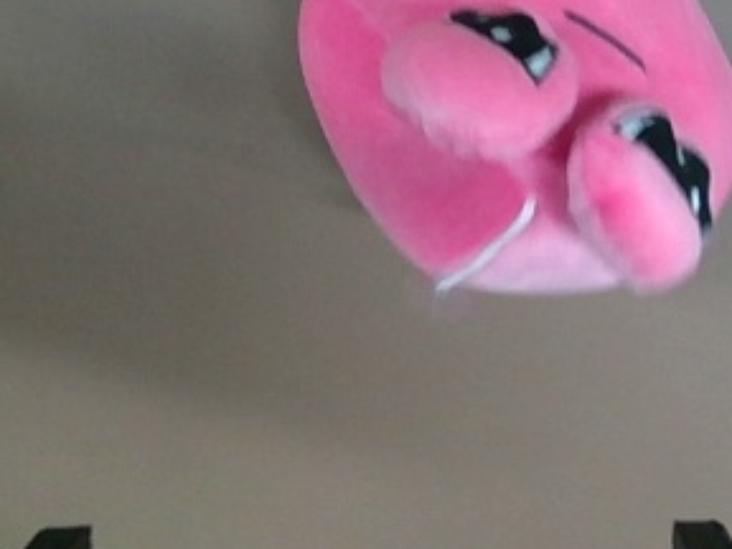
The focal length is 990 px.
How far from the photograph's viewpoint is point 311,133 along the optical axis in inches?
19.09

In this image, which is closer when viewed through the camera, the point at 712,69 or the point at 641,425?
the point at 712,69

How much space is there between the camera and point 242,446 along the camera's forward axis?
1.861 ft

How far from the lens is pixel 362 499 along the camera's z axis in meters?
0.566

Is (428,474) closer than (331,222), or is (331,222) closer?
(331,222)

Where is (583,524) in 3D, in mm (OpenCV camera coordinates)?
(120, 136, 545)

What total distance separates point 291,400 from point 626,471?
18.4 cm

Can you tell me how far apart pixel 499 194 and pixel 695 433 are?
250 millimetres

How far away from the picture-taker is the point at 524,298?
498mm

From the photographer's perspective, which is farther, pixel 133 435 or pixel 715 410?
pixel 133 435

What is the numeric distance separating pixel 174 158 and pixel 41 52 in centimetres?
8.3

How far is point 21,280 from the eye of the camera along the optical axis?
1.809 feet

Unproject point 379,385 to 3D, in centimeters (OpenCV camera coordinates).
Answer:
(0.9, 5.8, 53.5)

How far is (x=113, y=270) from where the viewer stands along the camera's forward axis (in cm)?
53.8

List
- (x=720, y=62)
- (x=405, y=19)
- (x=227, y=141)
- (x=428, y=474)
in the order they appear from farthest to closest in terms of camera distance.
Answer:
1. (x=428, y=474)
2. (x=227, y=141)
3. (x=720, y=62)
4. (x=405, y=19)

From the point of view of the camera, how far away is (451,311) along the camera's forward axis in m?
0.509

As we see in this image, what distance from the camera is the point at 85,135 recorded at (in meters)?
0.509

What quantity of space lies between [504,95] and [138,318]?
1.089 ft

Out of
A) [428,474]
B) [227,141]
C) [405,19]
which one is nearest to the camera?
[405,19]

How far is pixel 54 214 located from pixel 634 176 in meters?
0.348

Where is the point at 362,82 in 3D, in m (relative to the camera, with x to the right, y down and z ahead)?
(-0.001, -0.069, 0.350)

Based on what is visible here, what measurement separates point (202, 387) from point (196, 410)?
0.051ft

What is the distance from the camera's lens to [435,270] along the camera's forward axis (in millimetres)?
370
